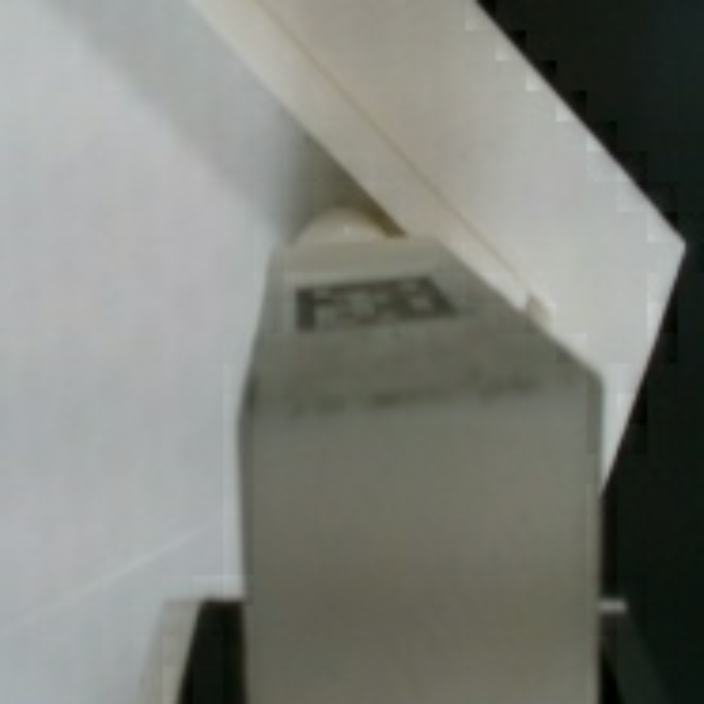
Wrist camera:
1. Out of the surface at (x=607, y=259) and the surface at (x=176, y=425), which is closer in?
The surface at (x=607, y=259)
2. Report the depth value at the surface at (x=380, y=164). Report lengths in millimeters.
110 millimetres
3. Next: the surface at (x=626, y=259) or the surface at (x=20, y=569), which is closer to the camera?
The surface at (x=626, y=259)
4. Find the depth of the surface at (x=17, y=66). Report lengths in millimeters.
127 millimetres
5. If I drew a straight line from the surface at (x=20, y=569) to the surface at (x=626, y=259), how long would it be? Report lengths in millimeters.
137 millimetres
6. Checking: how far is the surface at (x=278, y=130) from my camera right now? Report lengths in millimeters.
132 millimetres
7. Using depth, how far is the surface at (x=380, y=164) from the surface at (x=607, y=259)? Report lengths in millimeters.
45 millimetres
